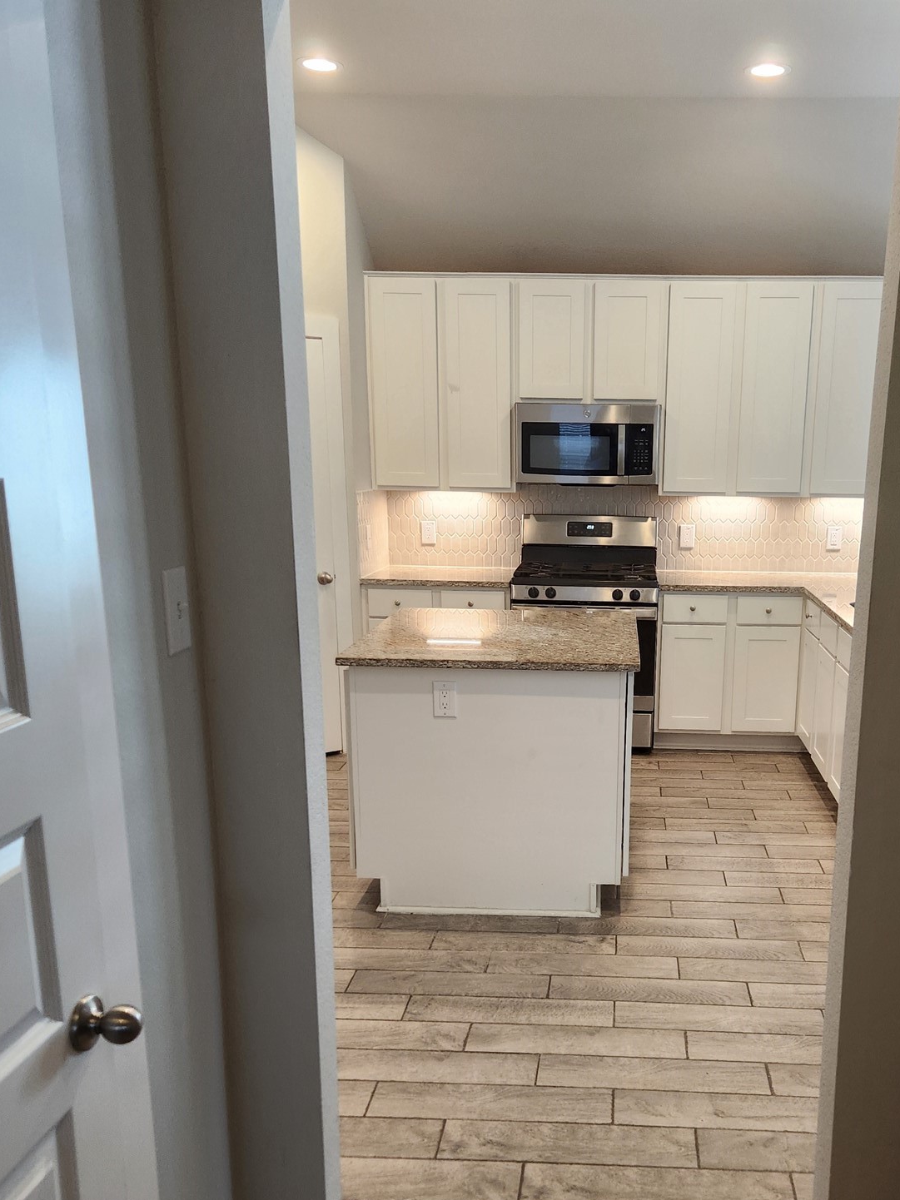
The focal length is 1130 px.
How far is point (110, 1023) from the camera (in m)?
1.379
